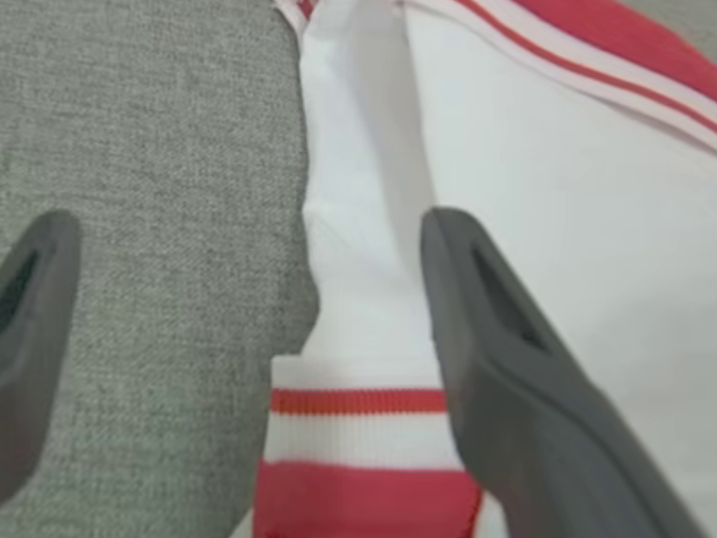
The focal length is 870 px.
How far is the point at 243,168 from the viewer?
0.177 metres

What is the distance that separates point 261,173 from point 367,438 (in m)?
0.066

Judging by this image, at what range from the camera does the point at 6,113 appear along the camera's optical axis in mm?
161

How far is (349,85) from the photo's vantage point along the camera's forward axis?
0.191 meters

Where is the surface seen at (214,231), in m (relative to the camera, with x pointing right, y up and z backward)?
(-0.028, 0.007, -0.166)

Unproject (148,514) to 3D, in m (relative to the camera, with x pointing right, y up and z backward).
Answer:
(-0.033, -0.038, -0.137)

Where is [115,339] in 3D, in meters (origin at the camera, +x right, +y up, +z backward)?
(-0.042, -0.012, -0.147)

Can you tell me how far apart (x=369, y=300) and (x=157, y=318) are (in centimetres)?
3.7

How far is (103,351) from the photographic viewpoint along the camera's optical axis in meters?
0.145

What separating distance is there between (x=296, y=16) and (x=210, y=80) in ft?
0.112

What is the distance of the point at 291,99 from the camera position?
0.193 m

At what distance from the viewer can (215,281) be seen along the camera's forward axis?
16.1 centimetres

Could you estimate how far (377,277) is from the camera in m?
0.158

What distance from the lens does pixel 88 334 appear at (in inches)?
5.74

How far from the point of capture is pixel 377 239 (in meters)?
0.166
